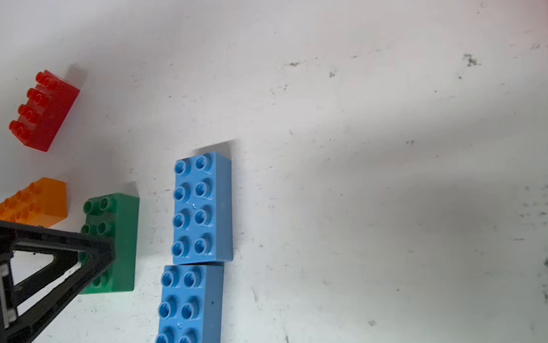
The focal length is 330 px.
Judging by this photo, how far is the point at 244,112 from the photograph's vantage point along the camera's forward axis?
23.3cm

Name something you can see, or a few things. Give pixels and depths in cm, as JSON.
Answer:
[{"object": "red brick", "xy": [45, 110], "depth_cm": 30.4}]

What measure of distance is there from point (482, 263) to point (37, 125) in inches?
13.95

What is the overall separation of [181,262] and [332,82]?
14.0 cm

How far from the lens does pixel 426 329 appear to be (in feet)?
0.514

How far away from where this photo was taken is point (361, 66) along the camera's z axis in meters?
0.204

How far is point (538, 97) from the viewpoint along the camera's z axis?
0.161 metres

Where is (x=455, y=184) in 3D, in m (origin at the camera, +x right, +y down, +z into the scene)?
(0.093, 0.006, 0.167)

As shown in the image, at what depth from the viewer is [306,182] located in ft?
0.660

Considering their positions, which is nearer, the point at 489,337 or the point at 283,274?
the point at 489,337

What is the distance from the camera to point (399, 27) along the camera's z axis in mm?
200

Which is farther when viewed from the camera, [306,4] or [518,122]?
[306,4]

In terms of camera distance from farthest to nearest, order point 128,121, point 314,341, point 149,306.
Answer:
point 128,121 → point 149,306 → point 314,341

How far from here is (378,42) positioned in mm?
204

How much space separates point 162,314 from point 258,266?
0.061 meters

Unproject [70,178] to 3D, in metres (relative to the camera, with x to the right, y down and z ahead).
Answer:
(-0.178, 0.006, 0.295)

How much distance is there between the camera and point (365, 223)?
0.181 m

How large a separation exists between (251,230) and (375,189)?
7.9 centimetres
